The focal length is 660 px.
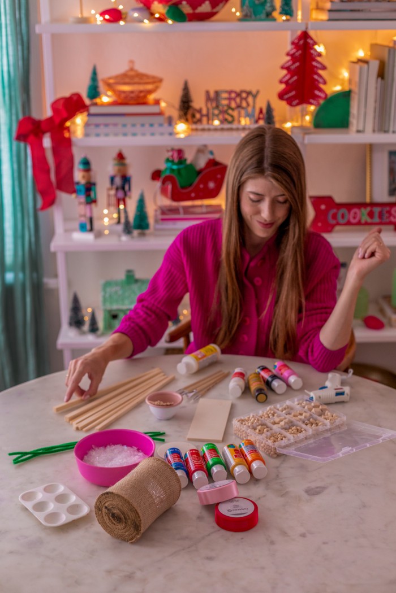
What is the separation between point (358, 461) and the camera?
1.30 m

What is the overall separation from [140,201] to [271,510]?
5.64 ft

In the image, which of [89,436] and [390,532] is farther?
[89,436]

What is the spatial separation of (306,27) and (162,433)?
166 cm

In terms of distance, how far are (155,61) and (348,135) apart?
853 mm

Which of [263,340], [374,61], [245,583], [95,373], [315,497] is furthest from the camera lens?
[374,61]

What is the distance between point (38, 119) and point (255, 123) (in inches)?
36.8

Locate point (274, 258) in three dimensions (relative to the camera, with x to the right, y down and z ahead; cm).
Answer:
(23, -11, 197)

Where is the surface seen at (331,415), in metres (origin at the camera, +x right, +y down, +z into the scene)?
(0.29, 0.26, 1.41)

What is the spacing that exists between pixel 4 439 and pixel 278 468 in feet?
1.89

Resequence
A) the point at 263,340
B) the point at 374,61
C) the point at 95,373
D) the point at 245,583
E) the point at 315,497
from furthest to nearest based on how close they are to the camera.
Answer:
the point at 374,61 > the point at 263,340 > the point at 95,373 > the point at 315,497 > the point at 245,583

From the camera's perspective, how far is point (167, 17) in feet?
7.79

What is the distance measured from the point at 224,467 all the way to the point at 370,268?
73cm

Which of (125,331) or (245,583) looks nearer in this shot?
(245,583)

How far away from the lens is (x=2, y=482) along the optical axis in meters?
1.23

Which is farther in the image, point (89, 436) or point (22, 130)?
point (22, 130)

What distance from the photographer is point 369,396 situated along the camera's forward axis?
158 centimetres

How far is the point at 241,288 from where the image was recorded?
1971mm

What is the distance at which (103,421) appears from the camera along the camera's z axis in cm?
145

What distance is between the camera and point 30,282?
9.30ft

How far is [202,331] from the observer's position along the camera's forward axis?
6.62ft

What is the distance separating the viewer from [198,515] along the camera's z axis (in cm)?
114

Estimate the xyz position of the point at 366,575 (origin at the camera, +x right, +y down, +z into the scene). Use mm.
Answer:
(257, 425, 1001)
